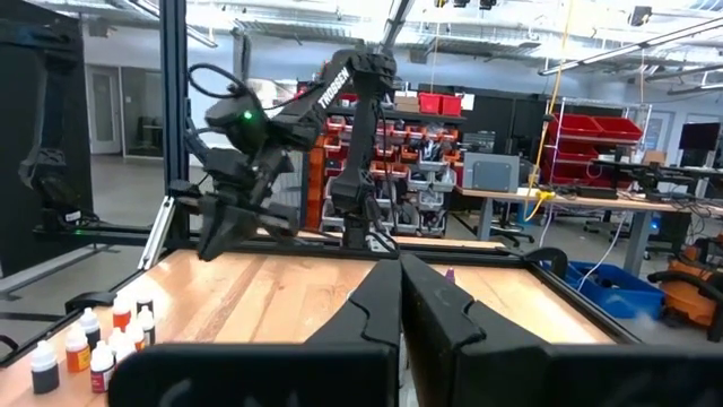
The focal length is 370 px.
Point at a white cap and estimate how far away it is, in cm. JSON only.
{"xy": [43, 360], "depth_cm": 33.9}
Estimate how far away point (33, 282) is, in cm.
219.4
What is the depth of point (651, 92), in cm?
480.7
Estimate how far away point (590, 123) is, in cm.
367.8
